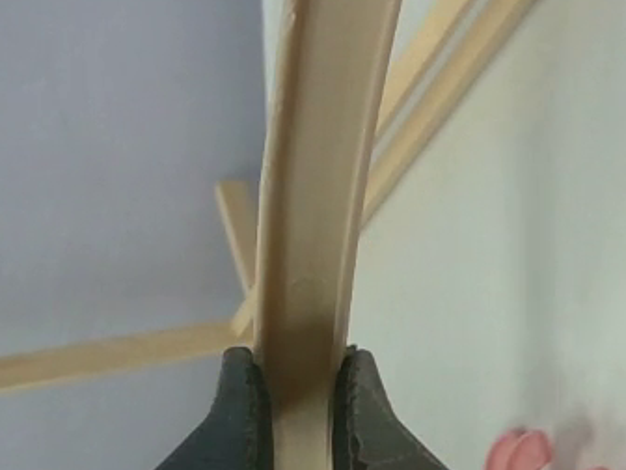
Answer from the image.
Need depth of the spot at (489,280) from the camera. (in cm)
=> 40.4
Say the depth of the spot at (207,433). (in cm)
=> 10.0
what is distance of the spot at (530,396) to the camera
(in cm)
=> 38.6
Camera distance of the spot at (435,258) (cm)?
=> 44.5
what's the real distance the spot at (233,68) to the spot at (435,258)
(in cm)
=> 32.5
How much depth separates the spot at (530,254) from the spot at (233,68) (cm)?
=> 32.2
